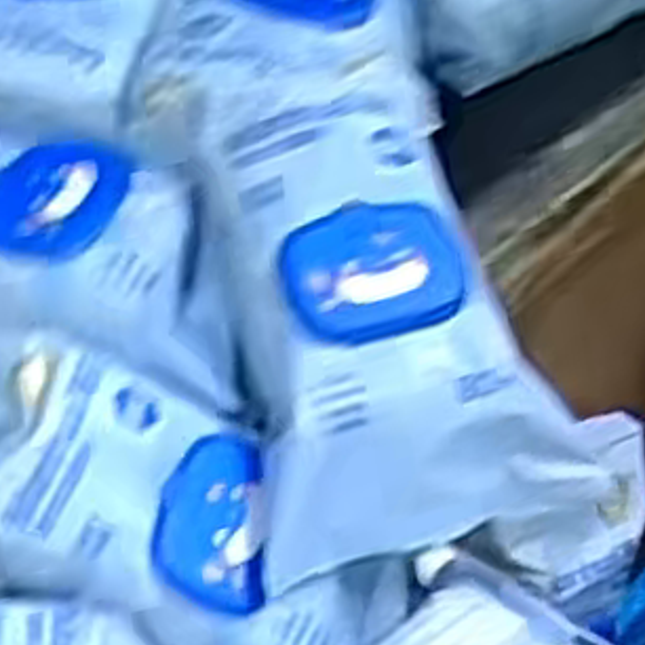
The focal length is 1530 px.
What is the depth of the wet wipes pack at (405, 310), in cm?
71.2
